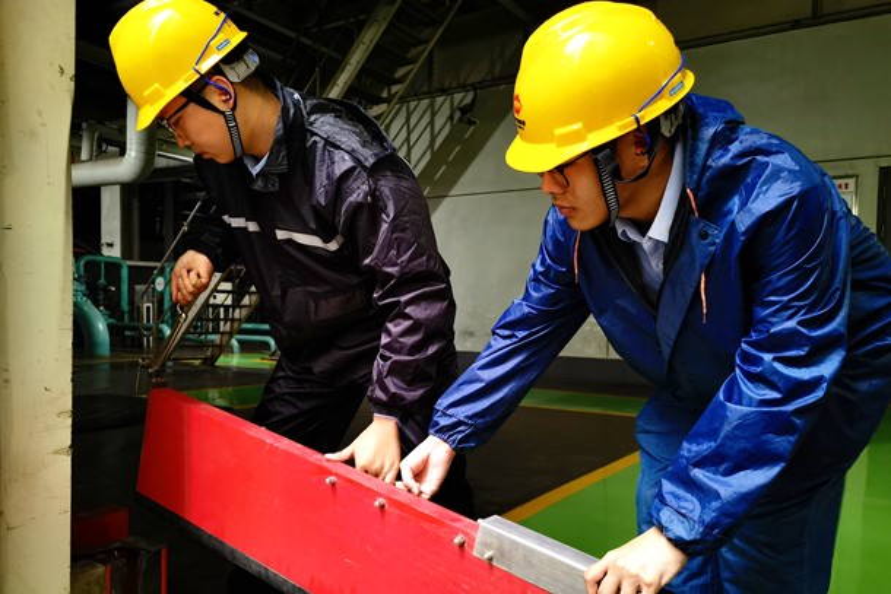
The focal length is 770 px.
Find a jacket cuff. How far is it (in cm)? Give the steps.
Position in the image: (684, 531)
Edges: (653, 511), (716, 549)
Size in the image = √((716 − 653)² + (549 − 511)²) = 74 px
Physical size ≈ 10.2 cm
Depth = focal length × physical size ÷ size in the image = 770 × 10.2 ÷ 74 = 106.1 cm
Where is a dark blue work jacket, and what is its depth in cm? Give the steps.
Position in the image: (336, 253)
Edges: (269, 81), (424, 407)
Size in the image = √((424 − 269)² + (407 − 81)²) = 361 px
Physical size ≈ 75.8 cm
Depth = focal length × physical size ÷ size in the image = 770 × 75.8 ÷ 361 = 161.7 cm
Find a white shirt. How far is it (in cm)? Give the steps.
Position in the image: (656, 229)
Edges: (650, 299), (681, 143)
Size in the image = √((681 − 650)² + (299 − 143)²) = 159 px
Physical size ≈ 26.6 cm
Depth = focal length × physical size ÷ size in the image = 770 × 26.6 ÷ 159 = 128.8 cm
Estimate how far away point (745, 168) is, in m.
1.166
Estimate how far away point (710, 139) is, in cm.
119.0
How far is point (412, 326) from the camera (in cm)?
147.1
